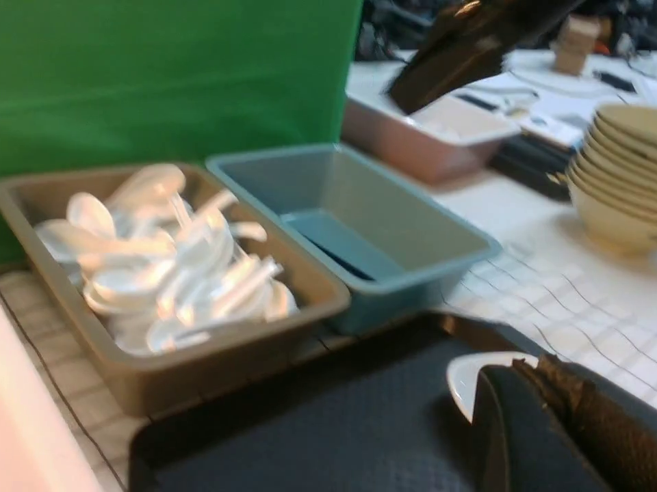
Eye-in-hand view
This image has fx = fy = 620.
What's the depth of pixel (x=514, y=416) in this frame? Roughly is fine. 0.10 m
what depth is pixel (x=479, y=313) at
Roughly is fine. 0.76 m
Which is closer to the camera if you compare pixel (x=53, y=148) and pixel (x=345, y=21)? pixel (x=53, y=148)
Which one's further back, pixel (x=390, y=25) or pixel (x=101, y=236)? pixel (x=390, y=25)
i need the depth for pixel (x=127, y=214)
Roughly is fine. 0.67 m
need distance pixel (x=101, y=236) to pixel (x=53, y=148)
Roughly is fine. 0.11 m
